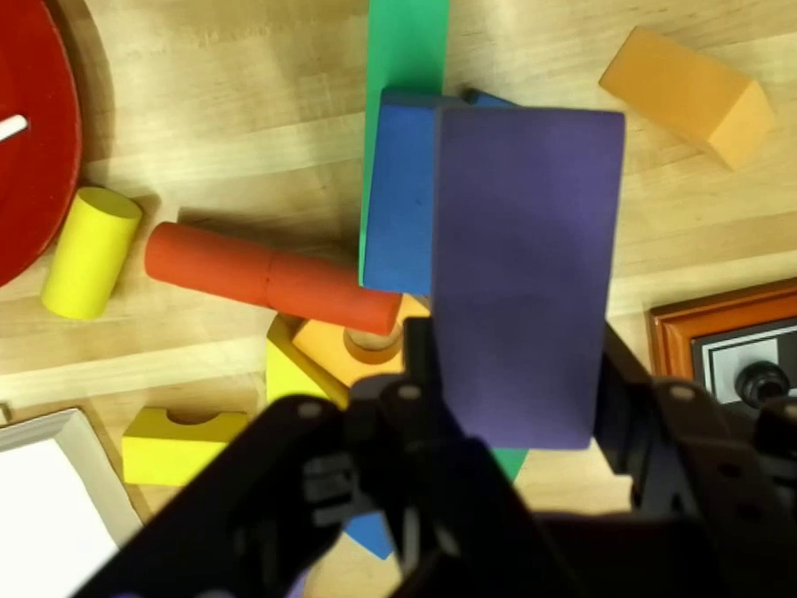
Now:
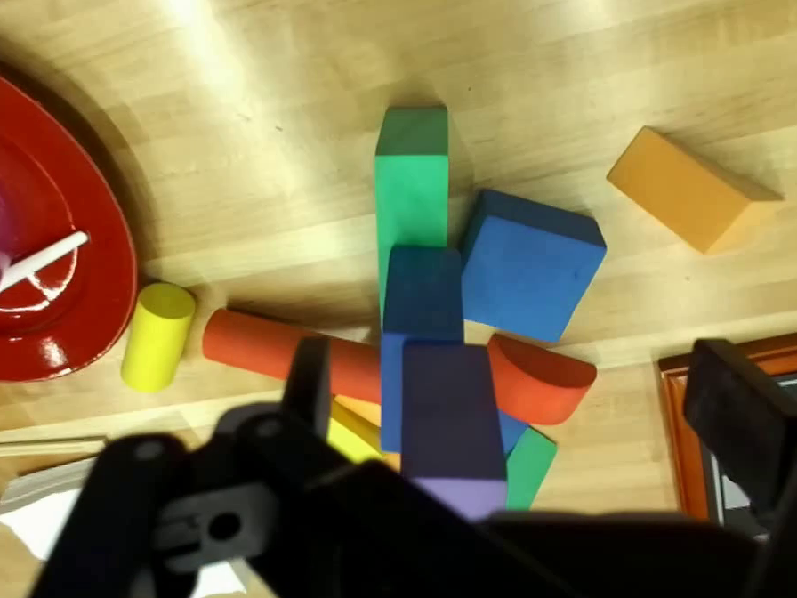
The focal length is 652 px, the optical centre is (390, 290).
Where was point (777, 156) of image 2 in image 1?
[767, 67]
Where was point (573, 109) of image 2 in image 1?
[566, 2]
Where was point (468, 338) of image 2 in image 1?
hidden
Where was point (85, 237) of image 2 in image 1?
[24, 121]
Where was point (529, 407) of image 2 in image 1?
hidden
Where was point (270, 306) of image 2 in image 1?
[227, 227]
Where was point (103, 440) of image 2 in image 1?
[3, 407]
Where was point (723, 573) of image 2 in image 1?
on the gripper
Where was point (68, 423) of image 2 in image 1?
out of view
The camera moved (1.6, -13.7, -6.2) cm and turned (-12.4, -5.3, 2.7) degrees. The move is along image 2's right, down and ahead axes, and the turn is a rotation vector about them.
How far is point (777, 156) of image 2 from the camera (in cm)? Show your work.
Match in image 1: (767, 67)
Lens distortion: small
With the camera's turn undone = (767, 67) rotated by (12.4, 5.3, -2.7) degrees = (886, -151)
Parallax in y = -151 - 156 = -307 px
Pixels from centre = -151 - 290 = -441 px
Depth = (focal length * move down - pixels from centre * move ahead) / parallax = (652 * (-13.7) - (-441) * (-6.2)) / (-307) = (-8932.4 - 2734.2) / (-307) = -11666.6 / (-307) = 38.0 cm
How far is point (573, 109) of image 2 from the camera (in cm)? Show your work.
Match in image 1: (566, 2)
Lens distortion: small
With the camera's turn undone = (566, 2) rotated by (12.4, 5.3, -2.7) degrees = (642, -213)
Parallax in y = -213 - 109 = -322 px
Pixels from centre = -213 - 290 = -503 px
Depth = (focal length * move down - pixels from centre * move ahead) / parallax = (652 * (-13.7) - (-503) * (-6.2)) / (-322) = (-8932.4 - 3118.6) / (-322) = -12051 / (-322) = 37.4 cm
